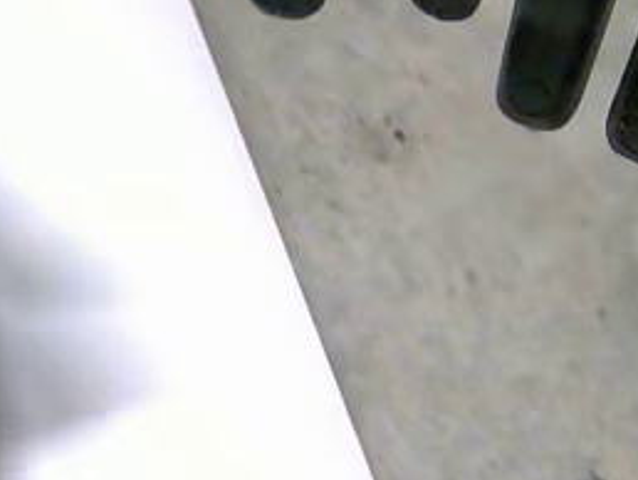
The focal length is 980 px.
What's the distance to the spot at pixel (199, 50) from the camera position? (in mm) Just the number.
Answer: 517
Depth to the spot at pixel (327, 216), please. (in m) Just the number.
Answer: 0.522
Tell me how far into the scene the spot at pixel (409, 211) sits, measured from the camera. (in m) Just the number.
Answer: 0.511
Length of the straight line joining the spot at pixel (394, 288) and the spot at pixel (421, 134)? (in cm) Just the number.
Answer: 7.9
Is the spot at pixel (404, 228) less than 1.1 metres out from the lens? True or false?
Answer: true
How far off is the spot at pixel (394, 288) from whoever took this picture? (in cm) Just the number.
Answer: 51.2
